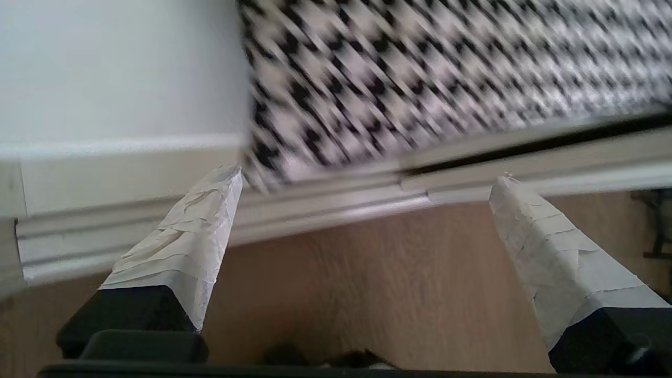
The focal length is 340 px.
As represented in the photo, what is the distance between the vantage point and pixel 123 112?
196 mm

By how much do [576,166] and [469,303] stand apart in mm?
713

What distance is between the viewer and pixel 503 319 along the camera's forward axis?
117.1 cm

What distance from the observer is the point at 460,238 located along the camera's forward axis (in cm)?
106.1

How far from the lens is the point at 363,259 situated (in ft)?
2.935

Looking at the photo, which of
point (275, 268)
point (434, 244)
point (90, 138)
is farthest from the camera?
point (434, 244)

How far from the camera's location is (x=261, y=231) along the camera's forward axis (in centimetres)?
68.8

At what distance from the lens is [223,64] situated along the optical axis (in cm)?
23.0

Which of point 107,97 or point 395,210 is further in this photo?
point 395,210

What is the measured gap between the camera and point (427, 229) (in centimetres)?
100.1

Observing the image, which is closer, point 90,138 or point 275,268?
point 90,138

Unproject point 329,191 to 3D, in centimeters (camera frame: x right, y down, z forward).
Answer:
(-2.0, -0.3, 77.9)

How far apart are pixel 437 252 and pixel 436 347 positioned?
0.924 ft

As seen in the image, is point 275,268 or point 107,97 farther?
point 275,268

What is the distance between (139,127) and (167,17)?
0.247ft

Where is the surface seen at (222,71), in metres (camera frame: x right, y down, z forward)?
(-0.078, -0.082, 0.229)

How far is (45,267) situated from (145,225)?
147 mm

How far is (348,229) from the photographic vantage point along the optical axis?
2.859 feet

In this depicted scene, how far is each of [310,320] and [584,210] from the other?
119.1cm

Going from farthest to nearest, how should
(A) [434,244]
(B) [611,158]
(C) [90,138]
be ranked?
1. (A) [434,244]
2. (B) [611,158]
3. (C) [90,138]

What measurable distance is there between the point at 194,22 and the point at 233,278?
58.8cm

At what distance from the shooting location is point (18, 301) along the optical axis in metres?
0.549

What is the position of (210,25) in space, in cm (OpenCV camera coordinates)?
(-8.6, -11.3, 22.9)
